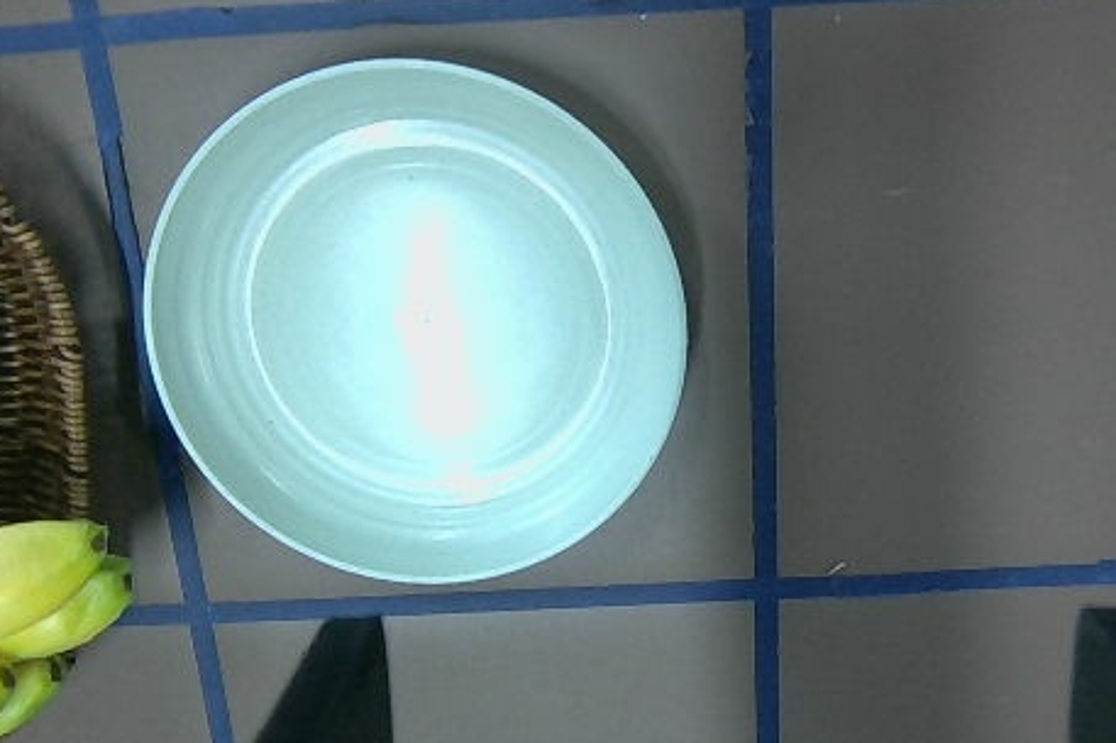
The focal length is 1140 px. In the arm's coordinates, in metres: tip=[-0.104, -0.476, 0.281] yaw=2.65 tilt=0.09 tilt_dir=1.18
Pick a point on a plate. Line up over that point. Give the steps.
Plate: at (418, 311)
Where the gripper would land: (686, 244)
Gap right in the picture ≈ -0.100 m
Gap up in the picture ≈ -0.022 m
Picture right, in the arm's axes = (cos(yaw), sin(yaw)) = (cos(2.65), sin(2.65)) = (-0.882, 0.472)
Picture up, in the arm's axes = (-sin(yaw), cos(yaw)) = (-0.472, -0.882)
Move = gap right * picture right + gap up * picture up = -0.100 * (-0.882, 0.472) + (-0.022) * (-0.472, -0.882) = (0.099, -0.028) m
Goal = tip + move = (-0.104, -0.476) + (0.099, -0.028) = (-0.005, -0.504) m
Distance to move = sqrt(0.099^2 + (-0.028)^2) = 0.103 m
Lined up before moving (within 0.02 m)? 0.103 >= 0.02, so no
